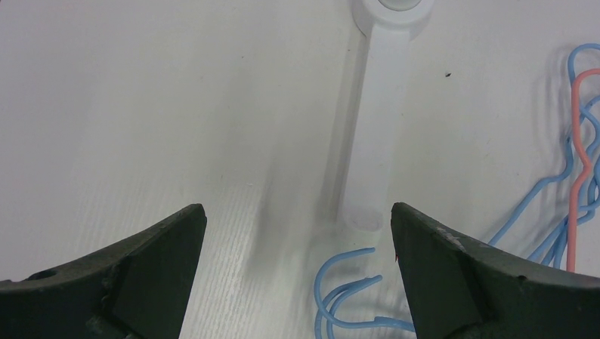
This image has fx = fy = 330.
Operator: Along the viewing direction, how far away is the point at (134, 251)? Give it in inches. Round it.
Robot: 3 inches.
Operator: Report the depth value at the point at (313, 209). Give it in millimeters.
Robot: 240 millimeters.
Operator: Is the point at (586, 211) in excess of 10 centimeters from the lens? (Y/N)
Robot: Y.
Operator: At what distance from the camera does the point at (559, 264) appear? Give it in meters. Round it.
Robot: 0.22 meters.
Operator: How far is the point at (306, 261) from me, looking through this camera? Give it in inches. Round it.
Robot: 9 inches.
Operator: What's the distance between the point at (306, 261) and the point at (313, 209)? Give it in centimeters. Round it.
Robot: 4 centimeters.
